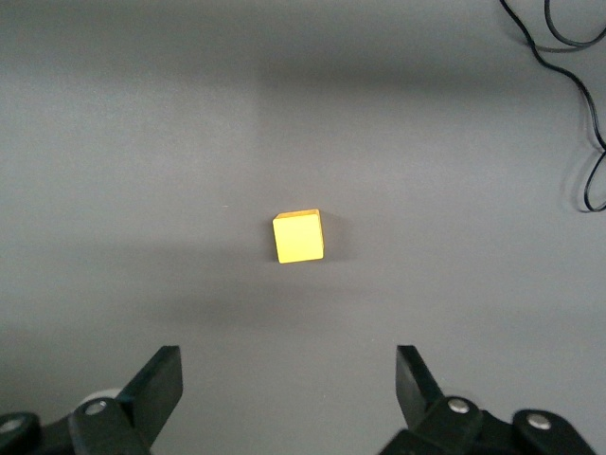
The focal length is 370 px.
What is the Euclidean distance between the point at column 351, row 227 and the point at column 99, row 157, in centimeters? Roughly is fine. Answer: 32 cm.
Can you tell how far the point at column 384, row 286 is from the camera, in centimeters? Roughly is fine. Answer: 46 cm.
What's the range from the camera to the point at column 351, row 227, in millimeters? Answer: 447 mm.
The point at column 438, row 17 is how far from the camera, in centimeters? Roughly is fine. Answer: 41 cm.
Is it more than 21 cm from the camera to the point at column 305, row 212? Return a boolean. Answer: True
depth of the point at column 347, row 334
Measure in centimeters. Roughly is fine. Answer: 47 cm.
